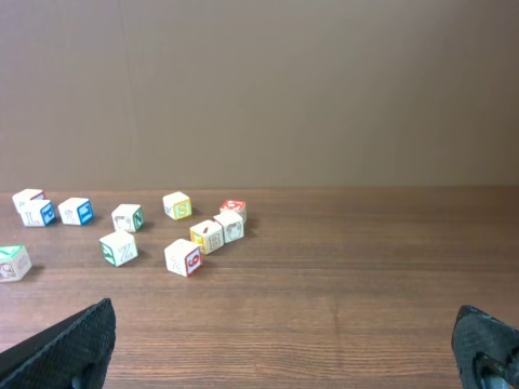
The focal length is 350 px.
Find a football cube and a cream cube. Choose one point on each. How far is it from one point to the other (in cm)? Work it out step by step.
Football cube: at (8, 264), depth: about 39.4 cm
Cream cube: at (118, 243), depth: about 42.6 cm
Difference in the image plane: about 11.3 cm
Depth difference = 42.6 - 39.4 = 3.2 cm
Total distance = sqrt(difference in the image plane^2 + depth difference^2) = sqrt(11.3^2 + 3.2^2) = 11.7 cm
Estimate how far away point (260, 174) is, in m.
0.63
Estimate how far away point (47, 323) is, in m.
0.34
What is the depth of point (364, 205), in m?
0.58
